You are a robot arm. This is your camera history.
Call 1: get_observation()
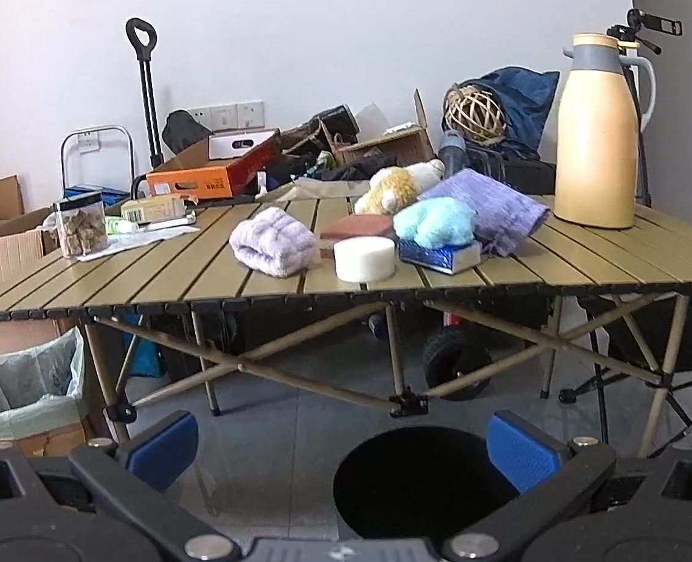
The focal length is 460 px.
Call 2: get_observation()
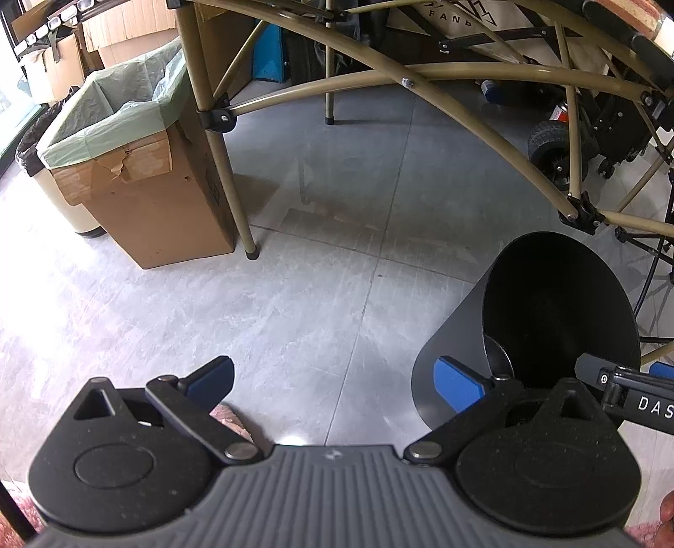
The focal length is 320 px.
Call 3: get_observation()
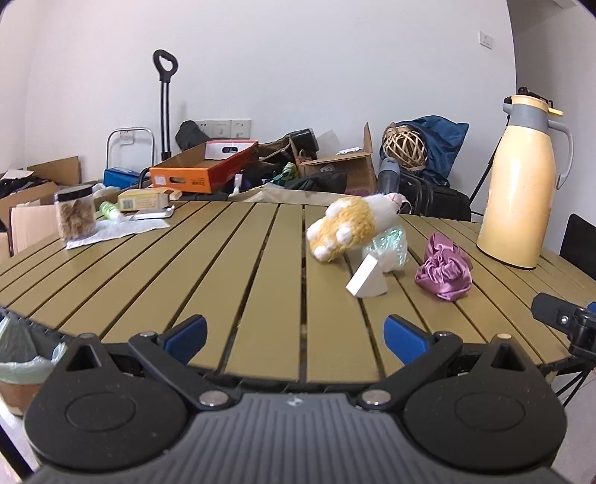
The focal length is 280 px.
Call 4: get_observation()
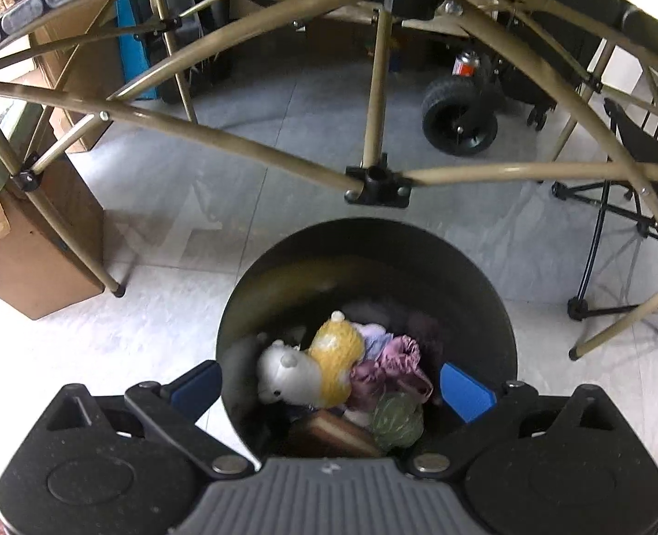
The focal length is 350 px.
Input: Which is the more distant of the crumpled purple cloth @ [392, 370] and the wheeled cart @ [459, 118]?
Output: That would be the wheeled cart.
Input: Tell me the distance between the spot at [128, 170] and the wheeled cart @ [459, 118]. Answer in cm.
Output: approx 75.2 centimeters
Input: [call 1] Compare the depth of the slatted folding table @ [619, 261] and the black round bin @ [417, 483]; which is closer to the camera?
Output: Should be the slatted folding table.
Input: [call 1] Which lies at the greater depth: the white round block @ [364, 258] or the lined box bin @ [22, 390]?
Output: The lined box bin, it's more distant.
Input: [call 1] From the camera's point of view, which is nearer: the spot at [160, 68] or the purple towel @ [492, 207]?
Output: It looks like the purple towel @ [492, 207] is nearer.
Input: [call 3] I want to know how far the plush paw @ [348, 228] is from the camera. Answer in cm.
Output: 31.7 centimeters.
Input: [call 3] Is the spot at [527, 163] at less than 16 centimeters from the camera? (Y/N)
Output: N
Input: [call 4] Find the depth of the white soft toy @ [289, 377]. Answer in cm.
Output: Close to 32.4 centimeters.
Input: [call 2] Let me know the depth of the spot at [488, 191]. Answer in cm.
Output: Maybe 65.7 centimeters.
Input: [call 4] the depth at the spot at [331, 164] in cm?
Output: 69.6 centimeters, roughly.
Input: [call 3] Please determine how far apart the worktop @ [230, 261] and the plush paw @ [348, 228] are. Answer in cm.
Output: They're about 16.2 centimeters apart.
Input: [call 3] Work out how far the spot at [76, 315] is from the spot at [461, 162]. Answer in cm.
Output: Best guess: 149.8 centimeters.
